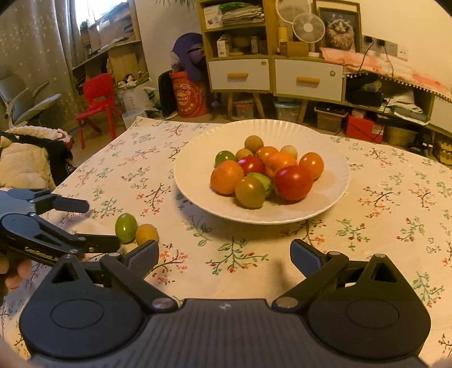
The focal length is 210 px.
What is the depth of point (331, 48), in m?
0.84
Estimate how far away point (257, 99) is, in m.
1.12
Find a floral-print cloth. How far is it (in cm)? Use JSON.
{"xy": [394, 210], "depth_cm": 19.3}
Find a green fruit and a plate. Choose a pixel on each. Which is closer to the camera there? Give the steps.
Green fruit: at (269, 187), depth ≈ 21.5 cm
Plate: at (193, 165), depth ≈ 25.9 cm
Depths: 21.5 < 25.9
Closer to the camera: green fruit
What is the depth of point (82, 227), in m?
0.25
